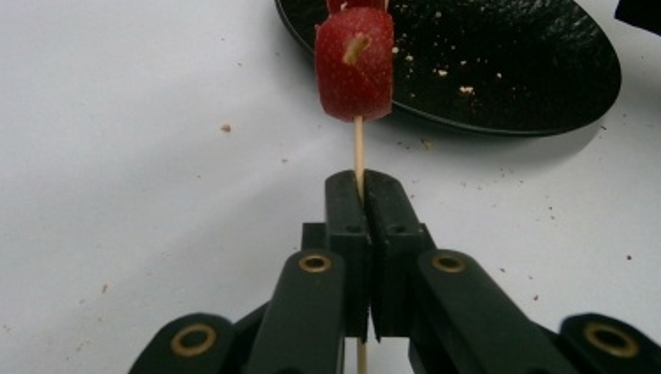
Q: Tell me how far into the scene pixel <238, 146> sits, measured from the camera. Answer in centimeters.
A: 17.1 cm.
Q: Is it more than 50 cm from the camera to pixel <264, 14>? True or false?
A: False.
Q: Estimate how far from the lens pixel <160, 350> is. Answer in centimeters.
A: 5.4 cm.
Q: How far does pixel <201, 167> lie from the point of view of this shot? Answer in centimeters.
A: 16.2 cm.
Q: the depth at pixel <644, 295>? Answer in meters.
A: 0.161 m.
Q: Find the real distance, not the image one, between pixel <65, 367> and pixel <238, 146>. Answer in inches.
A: 4.0 in.
